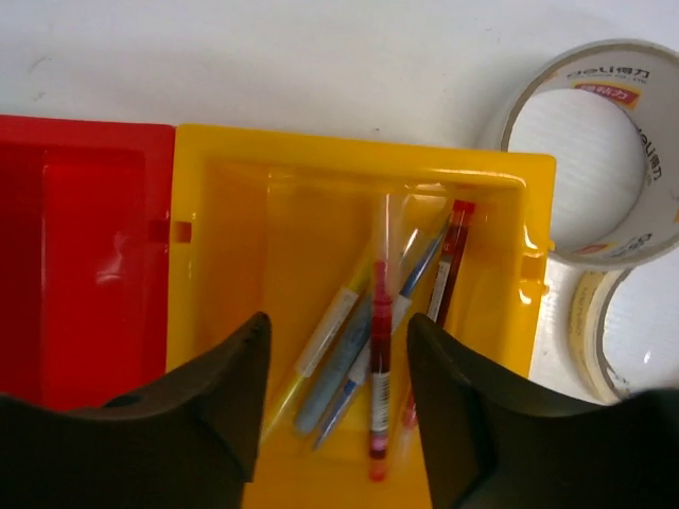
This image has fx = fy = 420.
[request] Determine whether pixel column 290, row 483 is located at a distance greater than 10 inches from the camera.
A: No B: Yes
[reply] A
[request] ok so pixel column 61, row 110 and pixel column 499, row 232, which one is further away from the camera in this shot
A: pixel column 499, row 232 B: pixel column 61, row 110
[reply] B
[request] Tell me the distance from the camera to pixel column 615, row 199.
A: 7.7 inches B: 16.1 inches
[reply] A
[request] quick q: pixel column 227, row 262 farther from cam than pixel column 268, row 451?
A: No B: Yes
[reply] A
[request] Is it more than 20 inches from the camera to pixel column 428, row 237?
A: No B: Yes
[reply] A
[request] How far is pixel column 268, row 451 from pixel column 615, row 199?
A: 8.3 inches B: 13.6 inches
[reply] A
[request] Please give distance of pixel column 499, row 232 from pixel column 428, row 237.
A: 4.7 inches B: 2.3 inches
[reply] B
[request] How far do you reckon pixel column 61, row 110 is from pixel column 290, row 483?
A: 5.5 inches B: 8.8 inches
[reply] B
